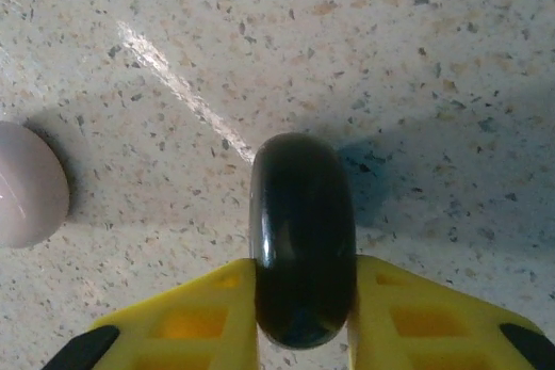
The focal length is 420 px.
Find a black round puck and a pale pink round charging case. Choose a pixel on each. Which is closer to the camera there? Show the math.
Black round puck: at (300, 238), depth ≈ 8.1 cm
Pale pink round charging case: at (10, 182), depth ≈ 14.1 cm
Compare the depths: 8.1 < 14.1
Closer: black round puck
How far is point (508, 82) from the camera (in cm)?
9.7
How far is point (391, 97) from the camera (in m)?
0.11
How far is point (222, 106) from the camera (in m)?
0.13
